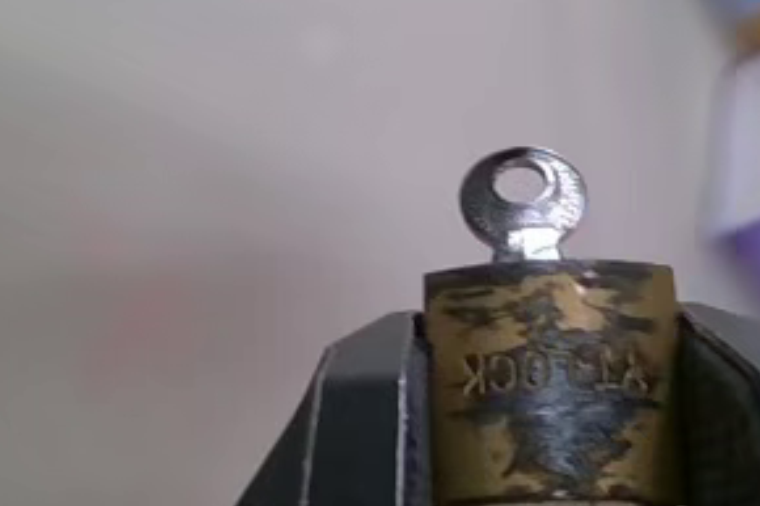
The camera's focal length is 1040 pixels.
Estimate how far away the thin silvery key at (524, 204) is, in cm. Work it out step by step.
True size ≈ 1.2 cm
Opposite edges: (459, 204), (585, 204)
Apparent size = 585 − 459 = 126 px
Distance from the camera = focal length × true size / apparent size = 1040 × 1.2 / 126 = 9.9 cm
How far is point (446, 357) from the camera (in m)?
0.091
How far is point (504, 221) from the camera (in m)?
0.101
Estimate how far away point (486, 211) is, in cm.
10.2
